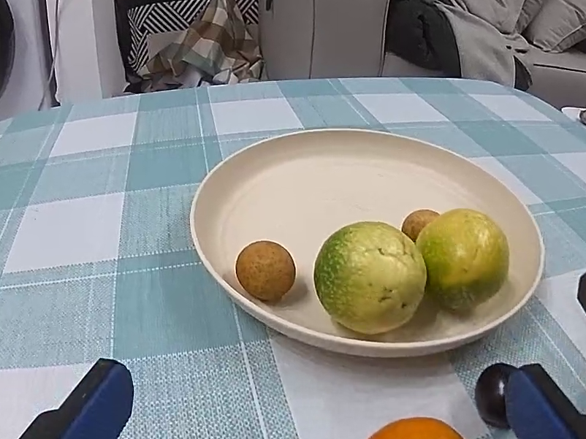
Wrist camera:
Seen in the photo, is the green-yellow fruit at (369,272) positioned left or right of the small brown longan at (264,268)? right
quick one: in the image, would the cream plate at (288,189) go down or up to get to the small brown longan? down
From the cream plate at (288,189), is the green-yellow fruit at (369,272) down or up in the frame? down
Is the green-yellow fruit at (369,272) more than 30 mm in width? Reply YES or NO. YES
If the green-yellow fruit at (369,272) stays put, does the cream plate at (288,189) need a nudge closer to the camera or farther from the camera to meet it? closer
